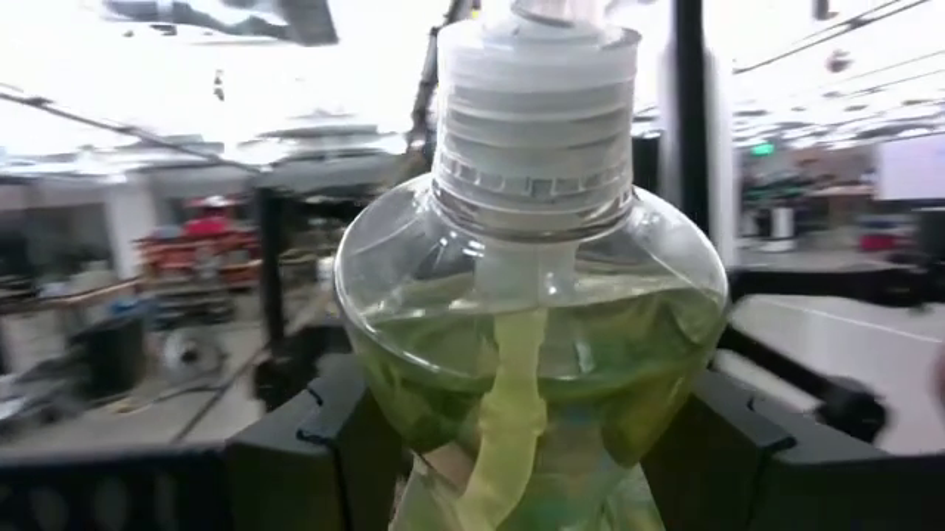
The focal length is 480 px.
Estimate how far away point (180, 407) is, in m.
3.340
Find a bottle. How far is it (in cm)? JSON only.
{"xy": [529, 279], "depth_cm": 6.7}
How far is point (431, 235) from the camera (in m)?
0.072
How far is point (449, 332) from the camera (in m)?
0.067
